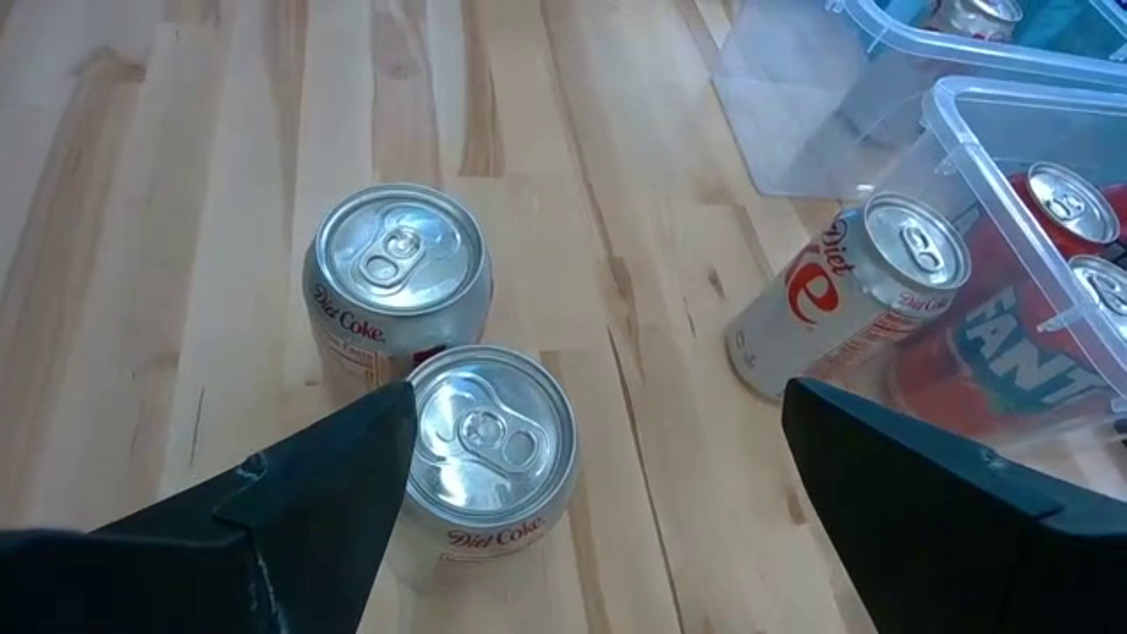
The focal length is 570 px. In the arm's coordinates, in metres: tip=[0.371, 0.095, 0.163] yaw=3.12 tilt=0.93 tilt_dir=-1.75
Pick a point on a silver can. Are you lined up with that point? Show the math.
Silver can: at (495, 464)
Spot straight below the gripper: (552, 495)
Offset right in the picture ≈ -0.016 m
Offset up in the picture ≈ 0.008 m
Picture right, in the arm's axes = (cos(yaw), sin(yaw)) = (cos(3.12), sin(3.12)) = (-1.000, 0.022)
Picture up, in the arm's axes = (-sin(yaw), cos(yaw)) = (-0.022, -1.000)
Move = offset right * picture right + offset up * picture up = -0.016 * (-1.000, 0.022) + 0.008 * (-0.022, -1.000) = (0.016, -0.008) m
New position = tip + move = (0.371, 0.095) + (0.016, -0.008) = (0.387, 0.087) m
Distance to move = sqrt(0.016^2 + (-0.008)^2) = 0.018 m
Lined up (within 0.02 m)? 0.018 < 0.02, so yes
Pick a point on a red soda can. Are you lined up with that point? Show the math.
Red soda can: at (992, 377)
Spot straight below the gripper: (552, 495)
Offset right in the picture ≈ 0.244 m
Offset up in the picture ≈ 0.087 m
Picture right, in the arm's axes = (cos(yaw), sin(yaw)) = (cos(3.12), sin(3.12)) = (-1.000, 0.022)
Picture up, in the arm's axes = (-sin(yaw), cos(yaw)) = (-0.022, -1.000)
Move = offset right * picture right + offset up * picture up = 0.244 * (-1.000, 0.022) + 0.087 * (-0.022, -1.000) = (-0.246, -0.082) m
New position = tip + move = (0.371, 0.095) + (-0.246, -0.082) = (0.125, 0.013) m
Distance to move = sqrt((-0.246)^2 + (-0.082)^2) = 0.259 m
Lined up (within 0.02 m)? 0.259 >= 0.02, so no
